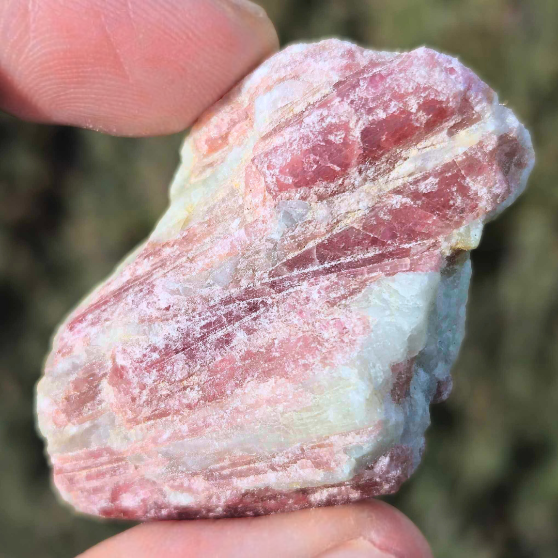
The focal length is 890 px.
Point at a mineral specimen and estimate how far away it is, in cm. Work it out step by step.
Location: (288, 294)
Endpoints: (107, 515), (469, 70)
Apparent size = sqrt((469 - 107)^2 + (515 - 70)^2) = 574 px
Real size ≈ 4.4 cm
Distance from the camera = focal length * real size / apparent size = 890 * 4.4 / 574 = 6.8 cm
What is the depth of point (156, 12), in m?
0.078
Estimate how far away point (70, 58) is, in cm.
8.2
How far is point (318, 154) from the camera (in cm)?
6.7
